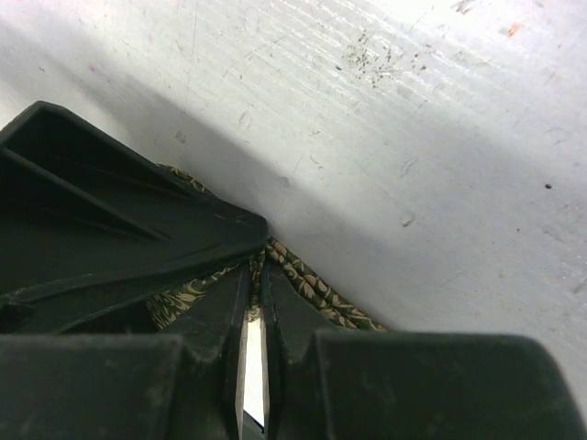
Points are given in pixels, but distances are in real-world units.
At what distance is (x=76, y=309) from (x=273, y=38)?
0.08 m

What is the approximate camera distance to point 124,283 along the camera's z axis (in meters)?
0.10

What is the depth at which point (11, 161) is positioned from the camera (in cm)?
9.5

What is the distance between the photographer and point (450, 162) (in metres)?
0.09

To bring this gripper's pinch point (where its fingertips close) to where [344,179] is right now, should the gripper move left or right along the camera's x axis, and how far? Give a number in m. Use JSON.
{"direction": "right", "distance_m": 0.029}

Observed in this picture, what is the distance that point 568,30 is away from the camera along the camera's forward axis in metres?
0.07

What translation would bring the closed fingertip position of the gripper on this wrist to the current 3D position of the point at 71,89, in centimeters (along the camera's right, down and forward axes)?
(-7.8, -7.3, 1.0)

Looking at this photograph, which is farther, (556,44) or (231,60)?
(231,60)

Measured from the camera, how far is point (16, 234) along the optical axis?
0.319 feet

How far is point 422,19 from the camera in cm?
7.8

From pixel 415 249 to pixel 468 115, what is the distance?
4.0 cm

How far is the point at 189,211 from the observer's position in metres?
0.13

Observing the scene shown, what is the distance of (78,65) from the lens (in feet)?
0.48

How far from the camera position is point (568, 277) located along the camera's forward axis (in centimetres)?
9.2

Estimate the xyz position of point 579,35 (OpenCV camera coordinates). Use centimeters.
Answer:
(4.6, -3.0, 6.7)

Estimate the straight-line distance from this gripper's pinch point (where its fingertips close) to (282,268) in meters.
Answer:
0.01

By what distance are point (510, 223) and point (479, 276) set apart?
19 millimetres

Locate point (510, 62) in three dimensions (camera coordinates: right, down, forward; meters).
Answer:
(0.039, -0.028, 0.074)

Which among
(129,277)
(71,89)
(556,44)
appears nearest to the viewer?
(556,44)

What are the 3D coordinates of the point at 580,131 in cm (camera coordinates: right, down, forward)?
(5.1, -1.6, 7.5)

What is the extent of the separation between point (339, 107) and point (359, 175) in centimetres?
1.9

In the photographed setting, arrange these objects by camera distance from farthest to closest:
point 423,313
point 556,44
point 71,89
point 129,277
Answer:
point 71,89, point 423,313, point 129,277, point 556,44

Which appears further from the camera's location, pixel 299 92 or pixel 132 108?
pixel 132 108

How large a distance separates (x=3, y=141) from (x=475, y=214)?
0.12 meters

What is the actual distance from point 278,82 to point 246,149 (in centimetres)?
2.7
